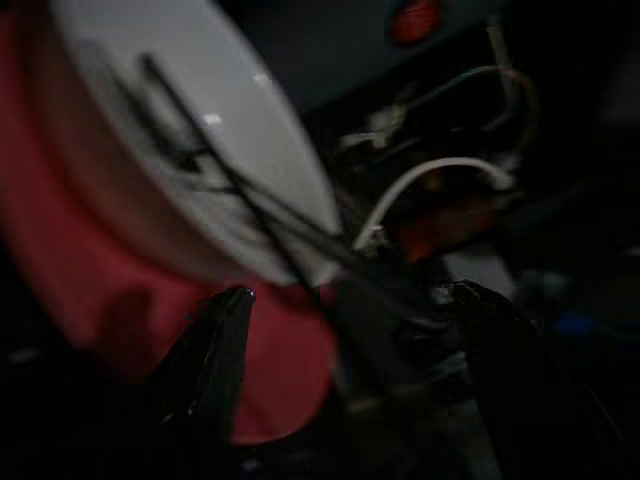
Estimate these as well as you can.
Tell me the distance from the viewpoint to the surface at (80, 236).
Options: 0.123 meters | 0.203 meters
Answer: 0.123 meters
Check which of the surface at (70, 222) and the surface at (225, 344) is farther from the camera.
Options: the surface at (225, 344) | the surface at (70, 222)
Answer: the surface at (70, 222)
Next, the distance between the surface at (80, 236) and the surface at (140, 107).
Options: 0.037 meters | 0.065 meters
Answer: 0.065 meters
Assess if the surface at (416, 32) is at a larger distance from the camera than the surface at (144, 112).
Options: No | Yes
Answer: Yes
